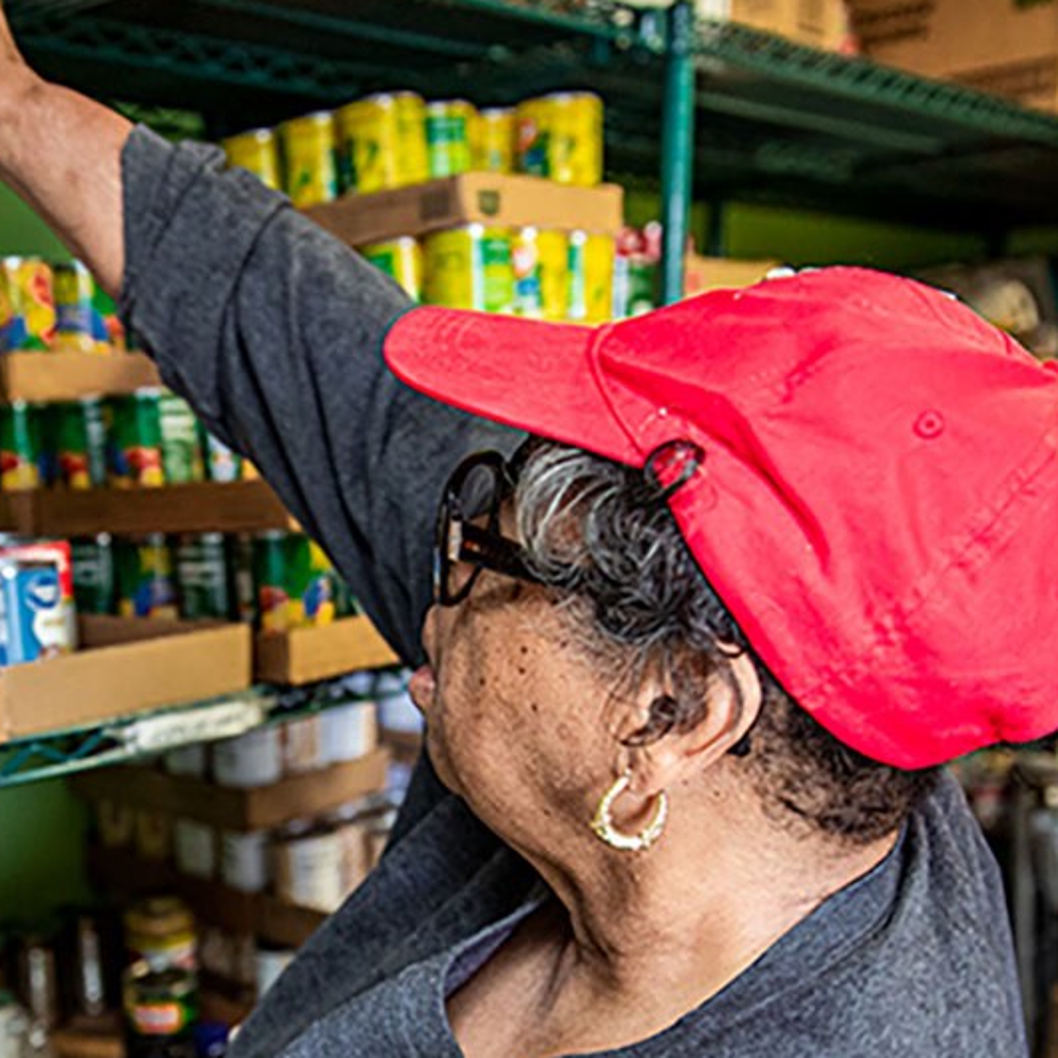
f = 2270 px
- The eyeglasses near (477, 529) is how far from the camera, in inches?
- 34.5 in
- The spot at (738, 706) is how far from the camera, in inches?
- 32.1 in
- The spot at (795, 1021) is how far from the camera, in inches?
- 31.7 in
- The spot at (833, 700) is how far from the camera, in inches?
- 31.3 in
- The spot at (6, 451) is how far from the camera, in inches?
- 52.8 in
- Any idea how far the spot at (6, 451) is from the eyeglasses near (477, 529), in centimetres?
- 53.5 cm
